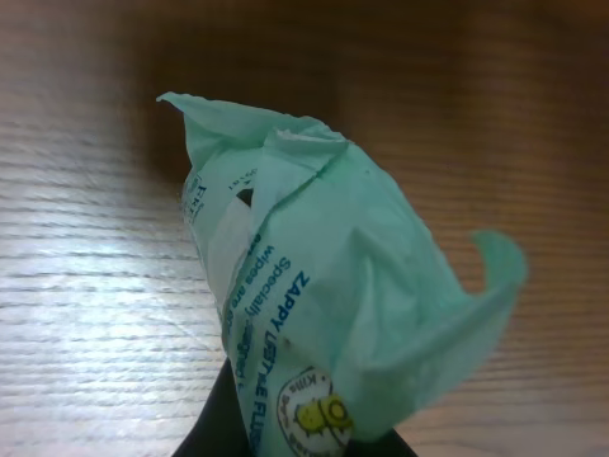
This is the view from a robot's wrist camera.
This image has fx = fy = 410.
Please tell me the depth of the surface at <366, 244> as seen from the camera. 0.072 m or so.
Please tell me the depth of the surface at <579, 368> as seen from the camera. 0.194 m or so.
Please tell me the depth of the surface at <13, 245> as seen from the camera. 0.107 m or so.
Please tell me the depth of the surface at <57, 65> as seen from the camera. 0.096 m or so.
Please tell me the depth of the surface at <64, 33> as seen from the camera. 0.095 m or so.
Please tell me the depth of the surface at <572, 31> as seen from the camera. 0.136 m or so.
